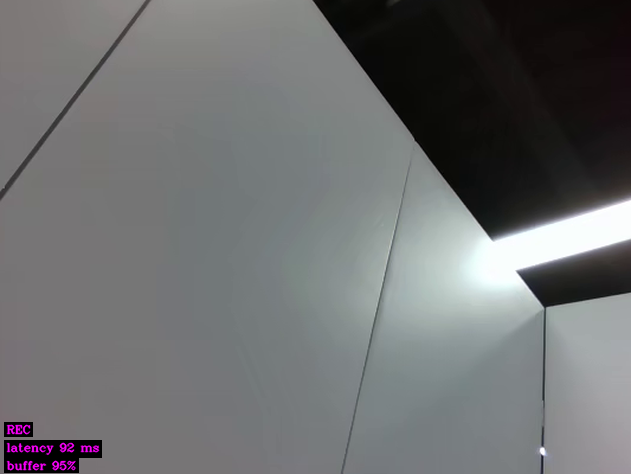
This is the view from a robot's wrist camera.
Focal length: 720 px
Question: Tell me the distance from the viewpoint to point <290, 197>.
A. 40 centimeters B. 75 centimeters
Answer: B

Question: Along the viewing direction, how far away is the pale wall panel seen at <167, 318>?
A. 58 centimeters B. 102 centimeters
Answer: A

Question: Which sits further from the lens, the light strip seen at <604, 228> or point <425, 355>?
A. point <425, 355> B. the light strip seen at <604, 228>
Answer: B

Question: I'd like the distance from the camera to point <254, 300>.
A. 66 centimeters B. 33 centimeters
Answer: A

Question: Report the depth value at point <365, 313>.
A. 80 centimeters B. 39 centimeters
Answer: A

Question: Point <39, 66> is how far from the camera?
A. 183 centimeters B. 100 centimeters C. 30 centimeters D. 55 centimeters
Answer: D

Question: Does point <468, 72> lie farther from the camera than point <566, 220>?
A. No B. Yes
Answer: A

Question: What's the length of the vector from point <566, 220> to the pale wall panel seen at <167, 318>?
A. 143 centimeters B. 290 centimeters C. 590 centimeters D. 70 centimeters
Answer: B

